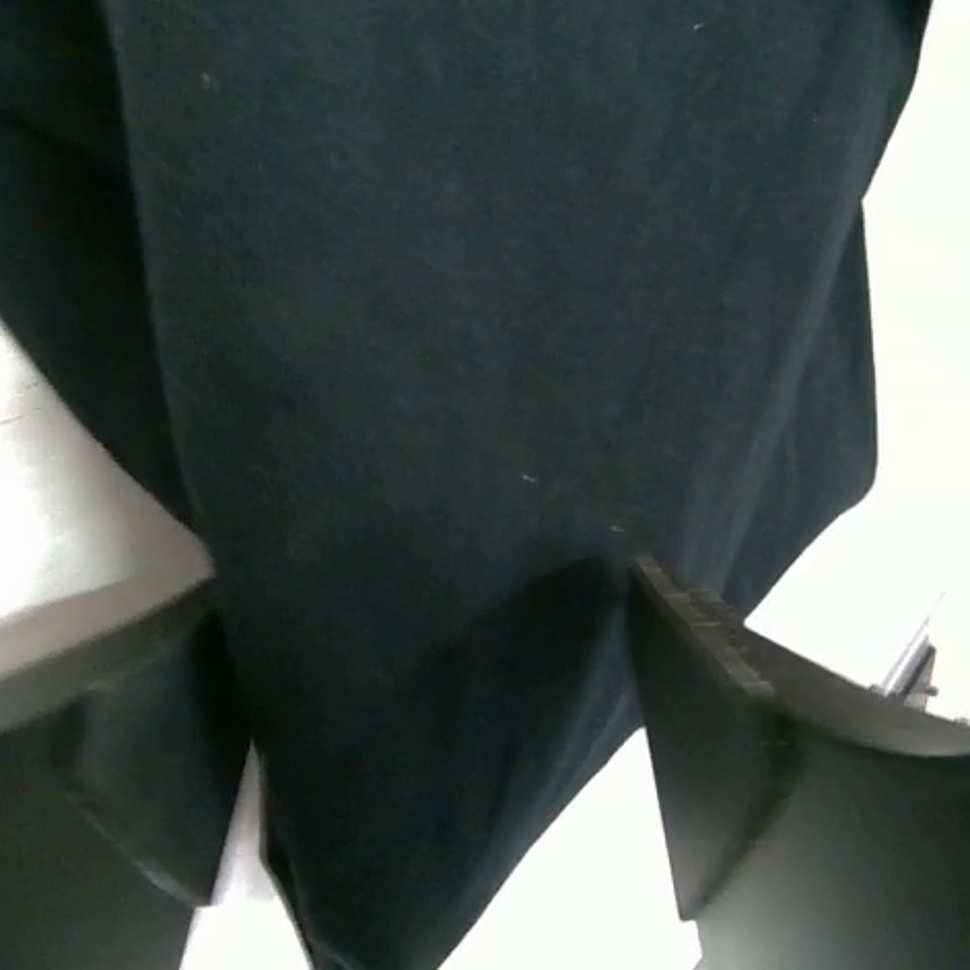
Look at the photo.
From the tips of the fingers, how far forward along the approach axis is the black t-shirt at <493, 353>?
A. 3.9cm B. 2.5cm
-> B
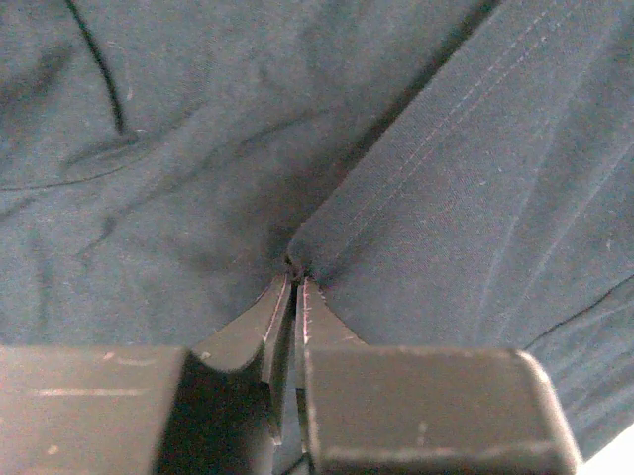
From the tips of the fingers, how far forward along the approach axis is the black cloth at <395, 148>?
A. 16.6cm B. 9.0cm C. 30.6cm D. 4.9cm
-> D
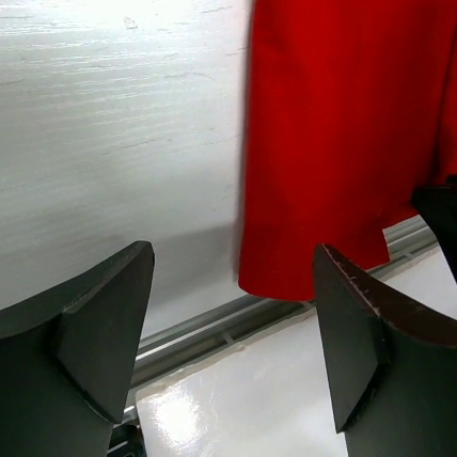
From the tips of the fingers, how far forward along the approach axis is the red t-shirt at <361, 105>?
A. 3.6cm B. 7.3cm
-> B
